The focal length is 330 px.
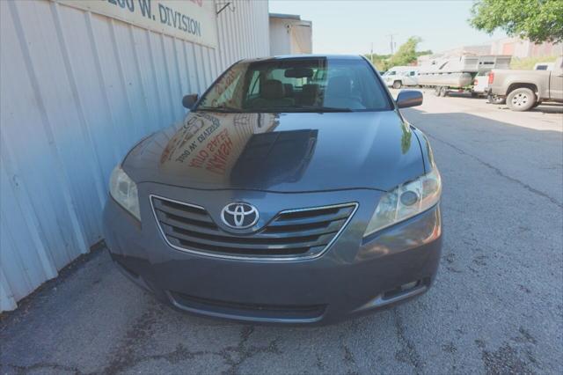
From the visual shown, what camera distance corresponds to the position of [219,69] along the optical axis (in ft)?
20.2

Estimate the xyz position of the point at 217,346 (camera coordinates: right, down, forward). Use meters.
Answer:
(-0.35, 0.88, 1.81)

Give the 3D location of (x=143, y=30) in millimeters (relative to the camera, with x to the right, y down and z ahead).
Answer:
(-1537, -1753, 3646)

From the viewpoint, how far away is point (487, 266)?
246 cm

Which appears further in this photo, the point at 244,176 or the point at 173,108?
the point at 173,108

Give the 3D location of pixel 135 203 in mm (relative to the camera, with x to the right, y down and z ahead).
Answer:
(-748, 83, 1668)

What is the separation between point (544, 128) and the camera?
793 centimetres

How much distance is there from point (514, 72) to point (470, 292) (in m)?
11.6

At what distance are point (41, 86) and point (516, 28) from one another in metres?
16.1

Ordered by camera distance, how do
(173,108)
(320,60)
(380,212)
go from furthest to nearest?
(173,108) > (320,60) > (380,212)

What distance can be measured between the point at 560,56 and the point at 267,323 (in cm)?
1341

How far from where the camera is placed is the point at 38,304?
7.25ft

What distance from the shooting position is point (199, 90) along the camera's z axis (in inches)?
205

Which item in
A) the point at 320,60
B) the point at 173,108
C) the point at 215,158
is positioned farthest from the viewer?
the point at 173,108

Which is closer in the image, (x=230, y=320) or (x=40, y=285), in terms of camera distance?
(x=230, y=320)

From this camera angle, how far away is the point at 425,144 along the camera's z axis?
1947mm

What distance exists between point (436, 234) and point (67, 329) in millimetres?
2176

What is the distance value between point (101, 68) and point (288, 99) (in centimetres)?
171

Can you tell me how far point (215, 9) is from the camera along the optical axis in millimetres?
6105

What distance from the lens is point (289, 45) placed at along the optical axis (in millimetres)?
15469

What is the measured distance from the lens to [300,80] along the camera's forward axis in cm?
292

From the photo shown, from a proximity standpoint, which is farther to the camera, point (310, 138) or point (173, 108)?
point (173, 108)

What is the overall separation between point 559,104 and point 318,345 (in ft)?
52.2
